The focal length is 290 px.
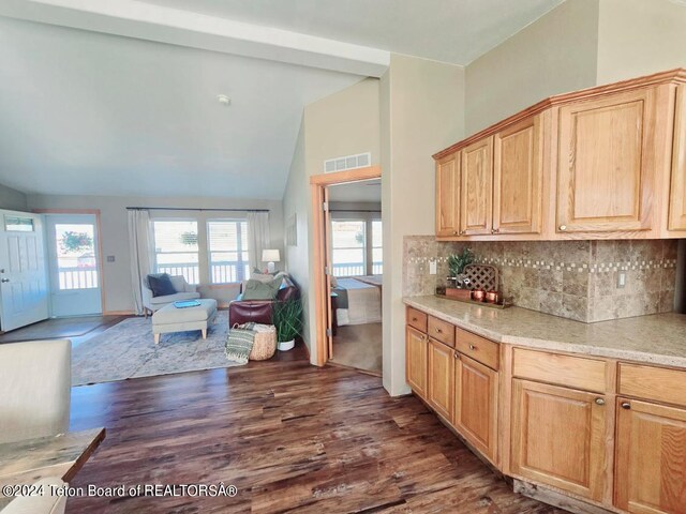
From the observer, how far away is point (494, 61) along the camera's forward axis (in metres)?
2.40

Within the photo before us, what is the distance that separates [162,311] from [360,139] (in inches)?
145

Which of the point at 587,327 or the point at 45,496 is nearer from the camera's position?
the point at 45,496

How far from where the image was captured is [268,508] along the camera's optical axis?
1.59 meters

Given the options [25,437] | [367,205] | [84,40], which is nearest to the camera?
[25,437]

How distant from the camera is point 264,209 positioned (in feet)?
22.4

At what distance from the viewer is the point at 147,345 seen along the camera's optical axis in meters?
4.14

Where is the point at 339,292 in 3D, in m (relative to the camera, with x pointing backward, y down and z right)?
(-4.73, 0.59, -0.06)

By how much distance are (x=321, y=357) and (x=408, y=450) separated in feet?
5.15

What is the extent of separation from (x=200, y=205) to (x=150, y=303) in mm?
2339

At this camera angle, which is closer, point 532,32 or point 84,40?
point 532,32

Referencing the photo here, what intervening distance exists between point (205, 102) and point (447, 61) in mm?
2786

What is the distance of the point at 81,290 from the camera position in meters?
5.93

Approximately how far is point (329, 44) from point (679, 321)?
3.05 m

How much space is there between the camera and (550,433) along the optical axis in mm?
1527

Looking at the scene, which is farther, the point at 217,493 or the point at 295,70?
the point at 295,70

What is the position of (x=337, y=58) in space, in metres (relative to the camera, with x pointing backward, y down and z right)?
(-2.35, -1.63, -0.05)

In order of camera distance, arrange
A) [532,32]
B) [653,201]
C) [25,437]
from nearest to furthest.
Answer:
1. [25,437]
2. [653,201]
3. [532,32]

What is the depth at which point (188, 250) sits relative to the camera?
6.53m

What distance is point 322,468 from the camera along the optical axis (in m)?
1.86

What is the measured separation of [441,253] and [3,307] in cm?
683

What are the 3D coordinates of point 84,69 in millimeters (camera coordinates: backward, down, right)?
(-2965, -1953, -2687)

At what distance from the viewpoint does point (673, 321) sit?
1.73m
